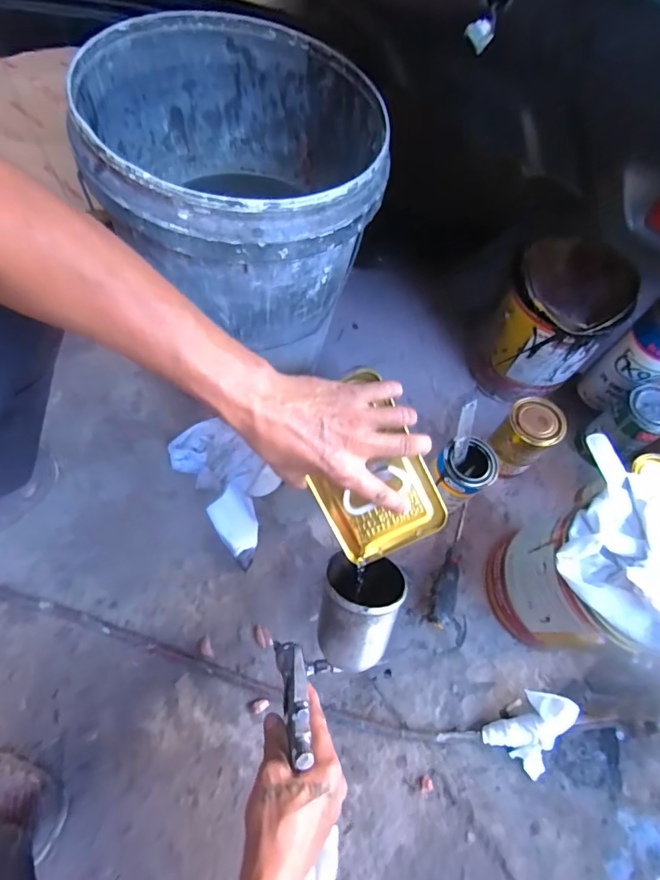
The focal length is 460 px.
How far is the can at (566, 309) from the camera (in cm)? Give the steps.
Opposite edges: (596, 240), (506, 400)
True span: about 27.7 cm
Apparent span = sqrt((596 - 506)^2 + (400 - 240)^2) = 184 px
Depth = focal length * true span / apparent span = 460 * 27.7 / 184 = 69.2 cm
